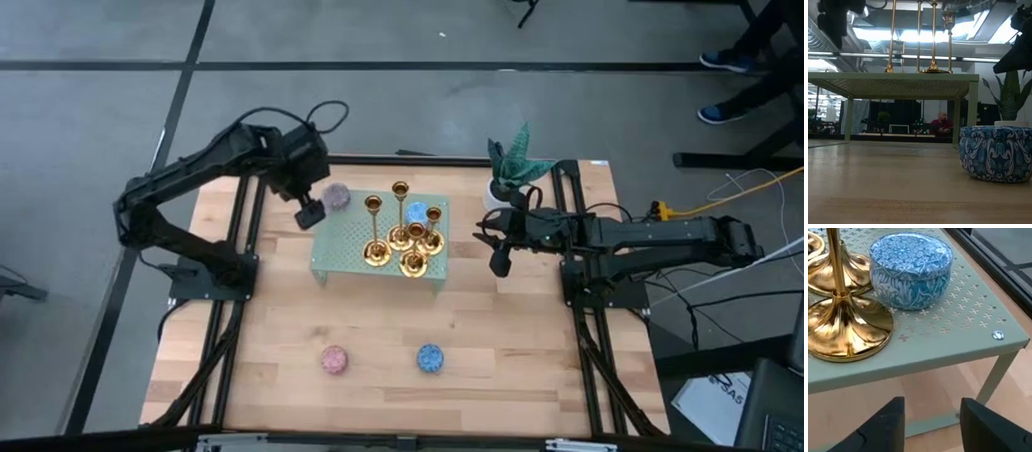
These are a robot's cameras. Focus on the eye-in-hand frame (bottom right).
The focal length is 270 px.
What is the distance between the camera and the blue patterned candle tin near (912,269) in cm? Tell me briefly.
Maybe 18.3cm.
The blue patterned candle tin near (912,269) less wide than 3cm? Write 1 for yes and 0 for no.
0
